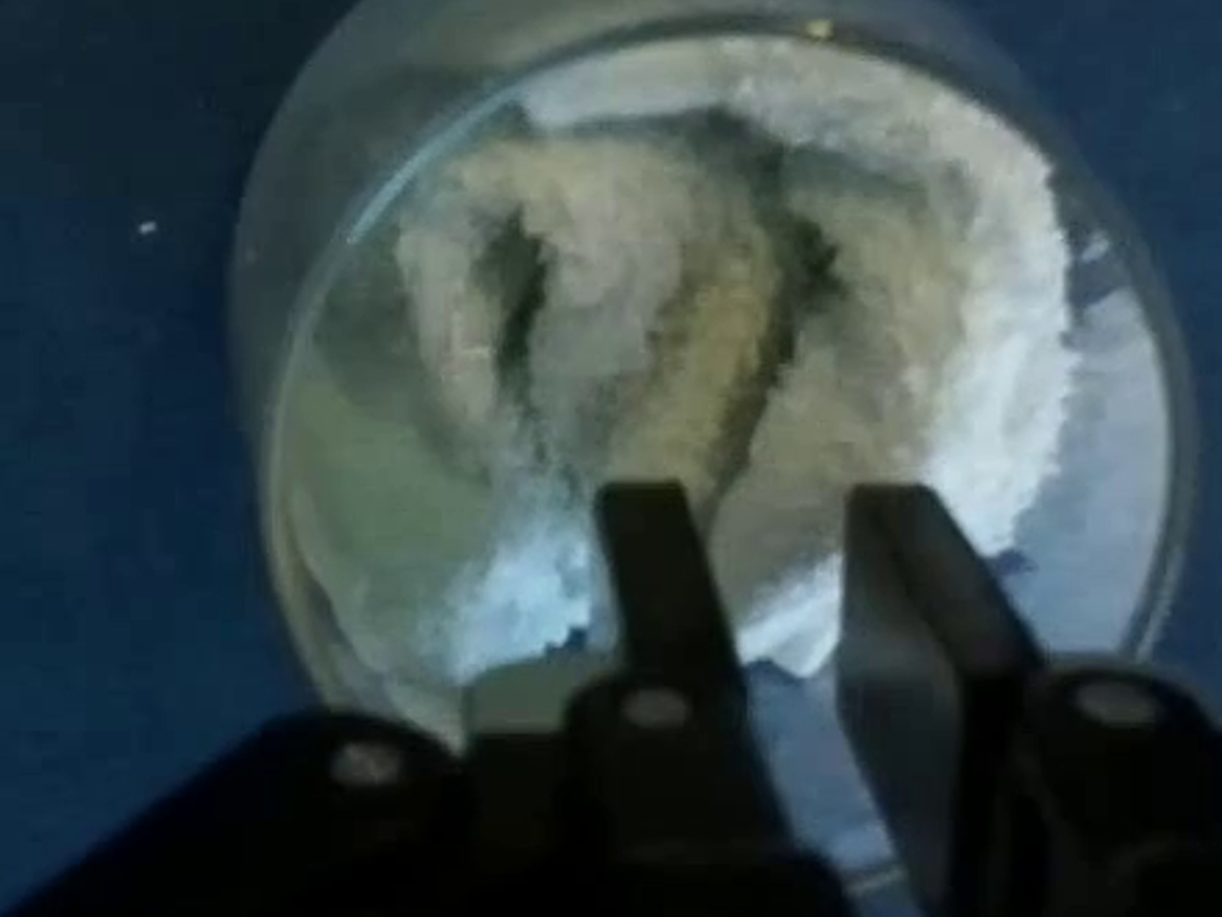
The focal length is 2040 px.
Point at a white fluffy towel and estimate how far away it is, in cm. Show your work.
Position in the image: (712, 287)
Edges: (283, 429), (1068, 306)
Span in pixels = √((1068 - 283)² + (429 - 306)²) = 795 px
Actual span ≈ 6.9 cm
Distance from the camera = focal length × actual span / span in pixels = 2040 × 6.9 / 795 = 17.7 cm
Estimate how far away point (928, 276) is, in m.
0.172
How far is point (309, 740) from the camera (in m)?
0.121
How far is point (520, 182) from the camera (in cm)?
17.8
